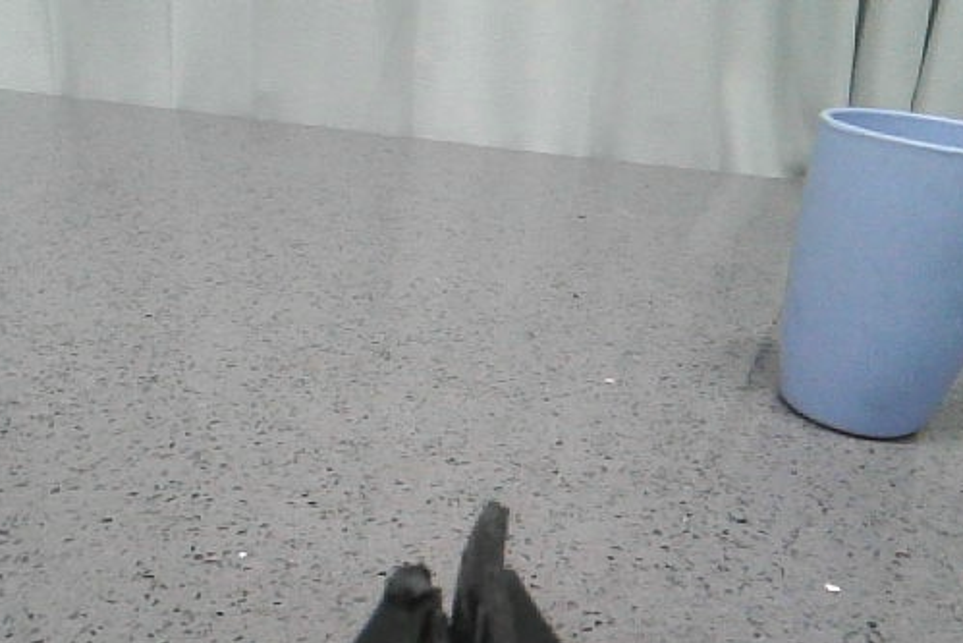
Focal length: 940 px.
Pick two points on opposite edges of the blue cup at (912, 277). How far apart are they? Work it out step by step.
Physical span ≈ 12.0 cm
Endpoints: (877, 437), (947, 120)
Apparent span = √((947 - 877)² + (437 - 120)²) = 325 px
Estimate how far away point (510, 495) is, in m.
0.289
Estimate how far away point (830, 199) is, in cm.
32.3
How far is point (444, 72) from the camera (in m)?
0.745
